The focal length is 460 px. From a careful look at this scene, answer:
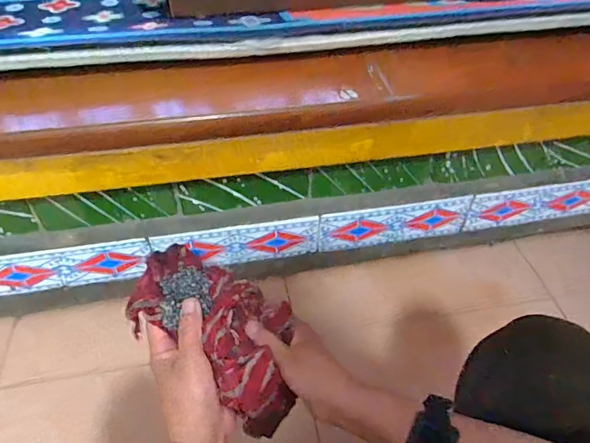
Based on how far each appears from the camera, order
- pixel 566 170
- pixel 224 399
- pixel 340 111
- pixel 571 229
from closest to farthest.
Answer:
pixel 224 399 → pixel 340 111 → pixel 566 170 → pixel 571 229

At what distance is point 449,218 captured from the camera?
587 mm

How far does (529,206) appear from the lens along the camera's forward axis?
1.949 feet

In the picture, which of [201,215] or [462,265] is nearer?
[201,215]

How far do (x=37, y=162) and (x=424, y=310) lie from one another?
0.879m

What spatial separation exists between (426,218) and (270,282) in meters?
0.538

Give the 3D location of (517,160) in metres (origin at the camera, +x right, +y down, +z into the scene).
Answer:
(0.271, -0.075, 0.555)

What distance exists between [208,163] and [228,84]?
0.080 m

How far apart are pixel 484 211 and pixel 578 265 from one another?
60.3cm

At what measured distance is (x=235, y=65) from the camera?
44.2cm

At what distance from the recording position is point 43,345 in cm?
96.9

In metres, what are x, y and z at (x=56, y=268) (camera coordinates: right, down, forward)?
(-0.269, 0.053, 0.515)

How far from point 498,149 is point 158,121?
1.266 feet

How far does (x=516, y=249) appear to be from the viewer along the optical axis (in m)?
1.057

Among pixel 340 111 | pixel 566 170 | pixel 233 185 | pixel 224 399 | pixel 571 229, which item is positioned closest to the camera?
pixel 224 399

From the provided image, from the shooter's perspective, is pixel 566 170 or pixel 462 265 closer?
pixel 566 170

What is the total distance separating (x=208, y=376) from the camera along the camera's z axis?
1.244 ft

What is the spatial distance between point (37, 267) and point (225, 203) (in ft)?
0.724

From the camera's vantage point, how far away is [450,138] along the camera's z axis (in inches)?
20.10

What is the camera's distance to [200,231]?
52.3 cm

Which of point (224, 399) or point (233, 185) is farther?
point (233, 185)

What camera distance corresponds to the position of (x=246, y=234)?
0.532 metres

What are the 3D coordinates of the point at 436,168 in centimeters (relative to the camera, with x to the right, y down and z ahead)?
(16.9, -6.4, 54.4)
